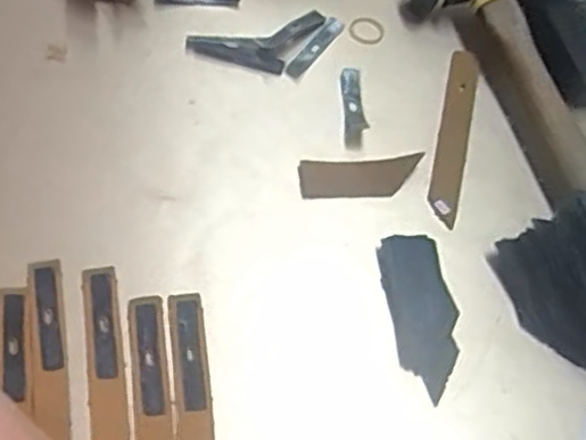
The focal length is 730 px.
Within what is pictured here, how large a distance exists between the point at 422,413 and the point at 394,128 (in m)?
0.158

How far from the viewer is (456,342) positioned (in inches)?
14.43

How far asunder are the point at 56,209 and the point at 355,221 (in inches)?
6.15

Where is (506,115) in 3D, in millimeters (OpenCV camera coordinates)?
(118, -59, 445)

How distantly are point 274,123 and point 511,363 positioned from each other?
6.81 inches

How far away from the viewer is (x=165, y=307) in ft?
1.136

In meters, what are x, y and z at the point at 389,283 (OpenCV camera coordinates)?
(0.046, 0.032, 0.376)

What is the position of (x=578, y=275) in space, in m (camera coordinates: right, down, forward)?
(0.129, 0.026, 0.368)

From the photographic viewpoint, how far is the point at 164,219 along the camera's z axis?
0.371m

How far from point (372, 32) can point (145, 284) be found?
22.0 centimetres

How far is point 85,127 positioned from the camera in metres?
0.393

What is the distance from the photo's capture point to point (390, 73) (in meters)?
0.449

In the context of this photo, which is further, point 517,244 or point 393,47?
point 393,47

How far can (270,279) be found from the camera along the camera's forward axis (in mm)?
366

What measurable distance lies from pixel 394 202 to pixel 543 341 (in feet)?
0.322

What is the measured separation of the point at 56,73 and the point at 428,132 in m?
0.214

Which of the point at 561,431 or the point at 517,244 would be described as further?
the point at 517,244

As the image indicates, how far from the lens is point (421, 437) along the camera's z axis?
336mm

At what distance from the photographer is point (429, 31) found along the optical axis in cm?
46.9

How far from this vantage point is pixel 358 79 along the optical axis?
0.441m

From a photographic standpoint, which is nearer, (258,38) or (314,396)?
(314,396)

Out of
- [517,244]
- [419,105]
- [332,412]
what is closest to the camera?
[332,412]

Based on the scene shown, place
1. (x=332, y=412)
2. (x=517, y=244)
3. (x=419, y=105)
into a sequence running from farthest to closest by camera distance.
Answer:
(x=419, y=105) > (x=517, y=244) > (x=332, y=412)
